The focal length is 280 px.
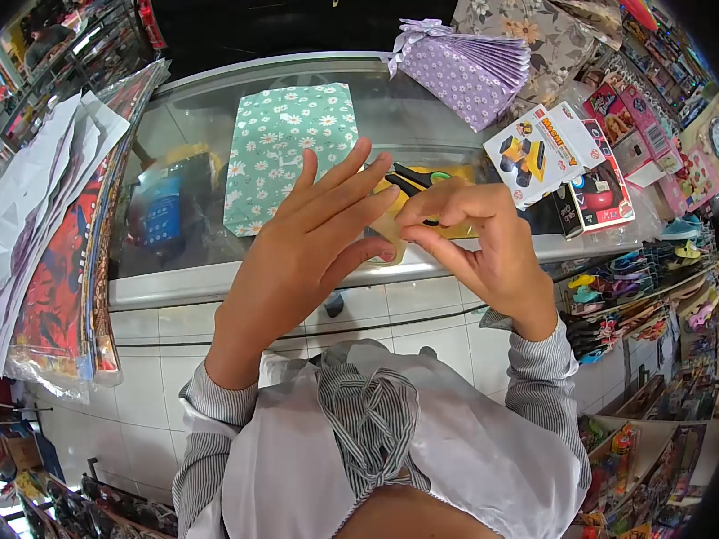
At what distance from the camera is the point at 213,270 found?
23.4 cm

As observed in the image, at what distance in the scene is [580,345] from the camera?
1.054 meters

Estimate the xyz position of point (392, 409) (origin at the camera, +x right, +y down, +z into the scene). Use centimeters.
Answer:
(2.9, 11.8, 21.1)

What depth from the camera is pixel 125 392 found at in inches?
39.41

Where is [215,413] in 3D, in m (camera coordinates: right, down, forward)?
(-0.153, 0.154, 0.238)

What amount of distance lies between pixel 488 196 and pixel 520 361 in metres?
0.246

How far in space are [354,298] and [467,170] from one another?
915 mm

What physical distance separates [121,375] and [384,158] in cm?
34.3

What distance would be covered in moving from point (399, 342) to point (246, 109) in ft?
3.861

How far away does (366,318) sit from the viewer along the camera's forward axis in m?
1.303

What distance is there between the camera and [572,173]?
0.718 ft

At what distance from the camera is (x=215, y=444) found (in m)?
0.210

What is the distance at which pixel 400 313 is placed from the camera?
4.367 feet

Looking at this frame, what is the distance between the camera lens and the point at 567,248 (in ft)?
0.985

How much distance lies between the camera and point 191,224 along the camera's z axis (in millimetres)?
371

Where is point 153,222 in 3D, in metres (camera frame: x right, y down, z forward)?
(-0.347, -0.083, 0.368)
